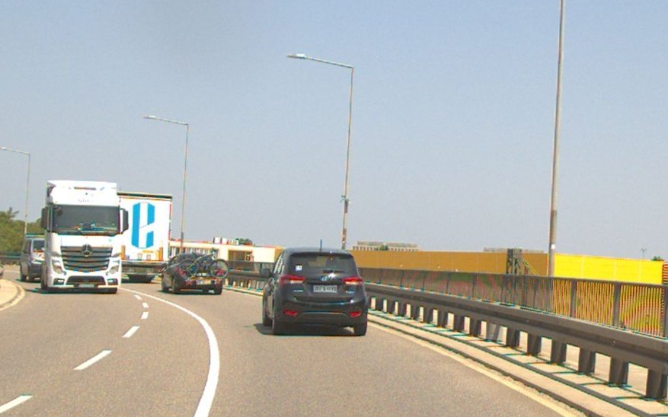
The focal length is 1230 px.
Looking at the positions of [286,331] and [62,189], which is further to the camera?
[62,189]

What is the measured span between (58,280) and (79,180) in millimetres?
3931

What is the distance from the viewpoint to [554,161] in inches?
1076

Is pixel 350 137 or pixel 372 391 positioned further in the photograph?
pixel 350 137

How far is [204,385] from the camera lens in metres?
13.8

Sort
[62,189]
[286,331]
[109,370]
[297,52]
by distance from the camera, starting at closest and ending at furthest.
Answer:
[109,370] → [286,331] → [62,189] → [297,52]

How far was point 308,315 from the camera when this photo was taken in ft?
72.6

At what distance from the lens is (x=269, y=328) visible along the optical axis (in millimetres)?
23772

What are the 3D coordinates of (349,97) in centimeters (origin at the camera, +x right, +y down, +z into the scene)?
(62, -413, 4809)

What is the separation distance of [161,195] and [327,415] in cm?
4595

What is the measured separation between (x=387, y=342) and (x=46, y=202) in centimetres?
2783

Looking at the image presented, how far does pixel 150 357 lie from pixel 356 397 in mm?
5275

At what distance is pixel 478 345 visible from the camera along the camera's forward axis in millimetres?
18828

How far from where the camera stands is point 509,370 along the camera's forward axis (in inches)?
612

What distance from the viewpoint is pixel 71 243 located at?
4370 cm

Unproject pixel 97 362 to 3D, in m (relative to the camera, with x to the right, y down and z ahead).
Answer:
(-3.11, 1.95, 16.40)

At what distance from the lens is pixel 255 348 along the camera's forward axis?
19.1 m

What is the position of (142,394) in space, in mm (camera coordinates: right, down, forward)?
(-2002, 1861, 12999)

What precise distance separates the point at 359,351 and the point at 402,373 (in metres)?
3.19

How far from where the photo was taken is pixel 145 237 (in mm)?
56348

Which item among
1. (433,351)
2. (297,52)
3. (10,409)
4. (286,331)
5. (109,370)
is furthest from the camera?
(297,52)

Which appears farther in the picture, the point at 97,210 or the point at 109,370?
the point at 97,210

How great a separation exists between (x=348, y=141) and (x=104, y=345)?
2961 centimetres
